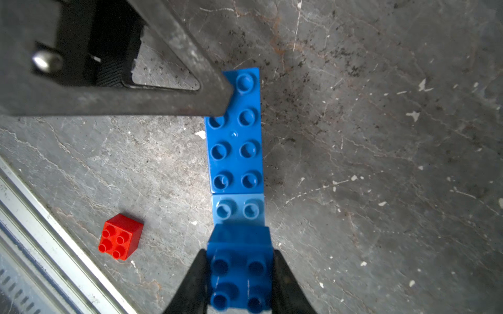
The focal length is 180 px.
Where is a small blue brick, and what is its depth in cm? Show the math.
Pixel: (234, 130)
Edge pixels: (206, 132), (261, 130)
Span in pixels = √((261 - 206)² + (132 - 130)²) = 55 px
Actual span ≈ 2.9 cm
Distance from the camera = focal length · actual span / span in pixels = 180 · 2.9 / 55 = 9.5 cm
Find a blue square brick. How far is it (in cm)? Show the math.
Pixel: (236, 208)
Edge pixels: (212, 210), (264, 209)
Span in pixels = √((264 - 212)² + (210 - 209)²) = 52 px
Actual span ≈ 2.9 cm
Distance from the camera = focal length · actual span / span in pixels = 180 · 2.9 / 52 = 10.0 cm
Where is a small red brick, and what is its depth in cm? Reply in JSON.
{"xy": [121, 233], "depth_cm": 18.0}
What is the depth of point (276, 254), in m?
0.09
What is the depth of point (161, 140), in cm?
18.5
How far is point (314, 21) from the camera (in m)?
0.16
